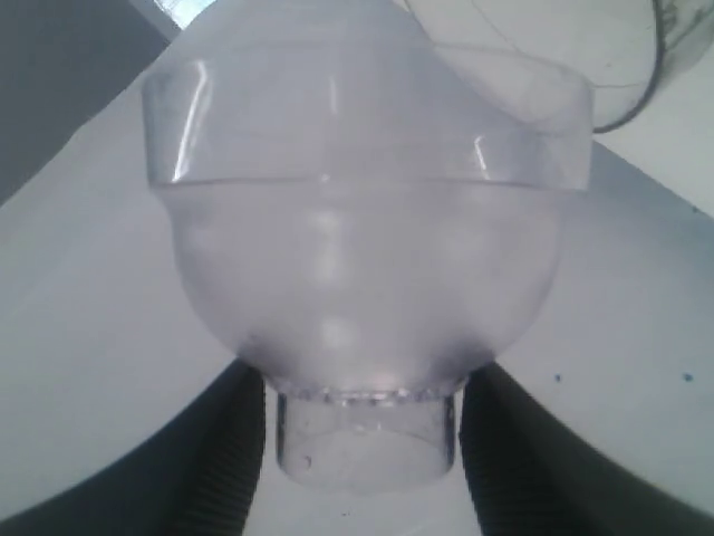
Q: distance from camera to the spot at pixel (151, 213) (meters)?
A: About 0.547 metres from the camera.
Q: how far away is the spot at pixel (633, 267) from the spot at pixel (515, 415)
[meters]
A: The distance is about 0.387 metres.
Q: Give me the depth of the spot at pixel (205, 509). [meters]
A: Estimated at 0.078 metres.
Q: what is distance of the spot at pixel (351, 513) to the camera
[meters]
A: Maybe 0.413 metres.
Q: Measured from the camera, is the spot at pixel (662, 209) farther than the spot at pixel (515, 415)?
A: Yes.
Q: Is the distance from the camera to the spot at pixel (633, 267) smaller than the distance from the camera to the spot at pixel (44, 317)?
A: Yes.
